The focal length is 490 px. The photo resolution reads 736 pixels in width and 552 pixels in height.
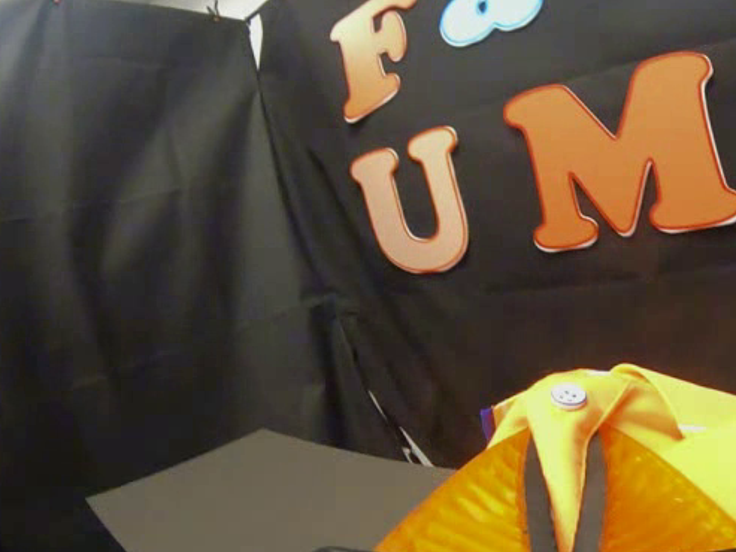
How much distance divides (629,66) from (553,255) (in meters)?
0.432

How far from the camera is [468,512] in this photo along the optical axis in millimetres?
97

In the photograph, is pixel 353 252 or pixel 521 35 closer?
pixel 521 35

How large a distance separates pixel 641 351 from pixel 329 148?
0.991 m

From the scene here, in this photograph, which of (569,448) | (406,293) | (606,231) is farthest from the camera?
(406,293)

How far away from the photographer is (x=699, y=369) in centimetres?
70.8

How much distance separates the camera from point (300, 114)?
1.387 meters

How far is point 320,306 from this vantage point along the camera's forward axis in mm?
1425

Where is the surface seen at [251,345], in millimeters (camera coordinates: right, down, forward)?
(-326, 211, 1297)

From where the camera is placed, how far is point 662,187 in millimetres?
677

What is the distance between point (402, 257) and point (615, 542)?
1.134 metres

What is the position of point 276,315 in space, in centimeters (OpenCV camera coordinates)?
(-25.9, 12.5, 135.0)

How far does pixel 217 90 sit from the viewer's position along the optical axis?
1352 millimetres

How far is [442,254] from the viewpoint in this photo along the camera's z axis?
3.601 ft

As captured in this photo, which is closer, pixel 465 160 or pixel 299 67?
pixel 465 160

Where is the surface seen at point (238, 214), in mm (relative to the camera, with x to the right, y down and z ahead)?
(-375, -182, 1342)

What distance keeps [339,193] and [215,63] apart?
64.1 centimetres

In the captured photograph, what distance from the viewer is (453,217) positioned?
1.044 meters

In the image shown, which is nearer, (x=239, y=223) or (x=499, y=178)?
(x=499, y=178)

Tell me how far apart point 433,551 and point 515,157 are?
0.906m

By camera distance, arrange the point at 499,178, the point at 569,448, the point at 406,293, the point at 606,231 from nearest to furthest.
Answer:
the point at 569,448 < the point at 606,231 < the point at 499,178 < the point at 406,293

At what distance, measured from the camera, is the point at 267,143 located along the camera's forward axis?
1.423 metres

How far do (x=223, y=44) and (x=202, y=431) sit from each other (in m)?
1.264
